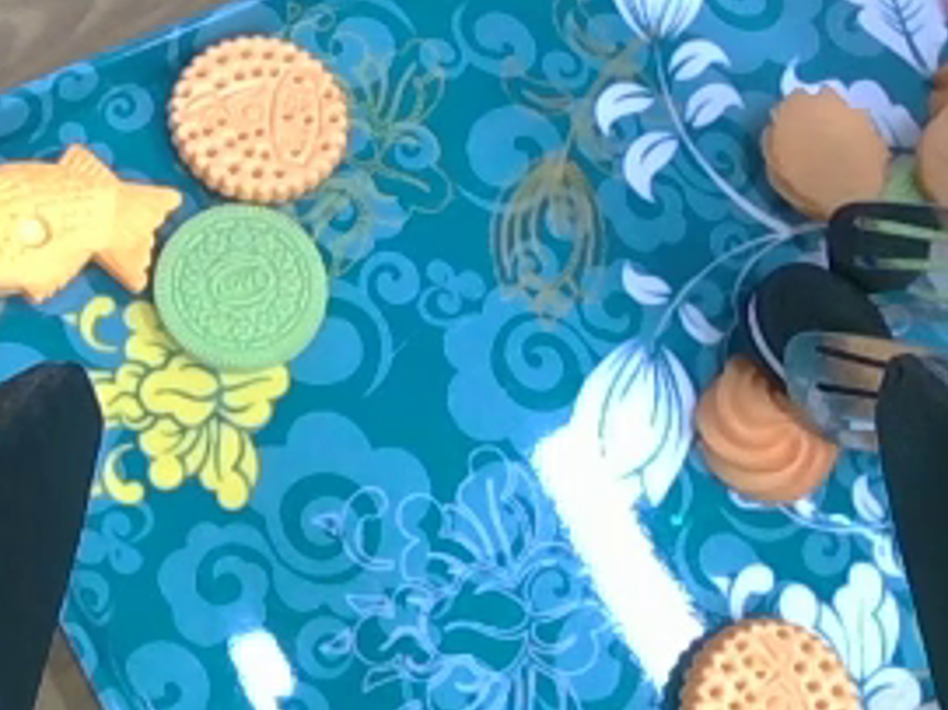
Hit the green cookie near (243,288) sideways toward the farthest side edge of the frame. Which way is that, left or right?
right
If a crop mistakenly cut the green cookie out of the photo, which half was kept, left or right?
right
